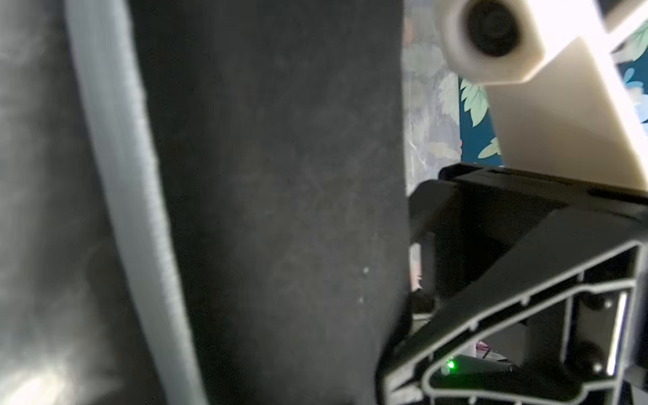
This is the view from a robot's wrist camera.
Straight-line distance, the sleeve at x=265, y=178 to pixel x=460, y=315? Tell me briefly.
The estimated distance from pixel x=460, y=315 to the sleeve at x=265, y=178 is 66 millimeters.
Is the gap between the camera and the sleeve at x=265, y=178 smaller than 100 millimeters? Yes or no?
Yes.
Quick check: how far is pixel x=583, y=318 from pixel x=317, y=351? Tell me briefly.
The actual distance between pixel x=583, y=318 and pixel x=317, y=351 is close to 73 millimeters.
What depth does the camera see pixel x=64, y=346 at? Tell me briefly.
The camera sees pixel x=64, y=346 at a depth of 70 millimeters.
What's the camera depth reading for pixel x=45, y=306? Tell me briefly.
In camera coordinates, pixel x=45, y=306 has a depth of 66 millimeters.
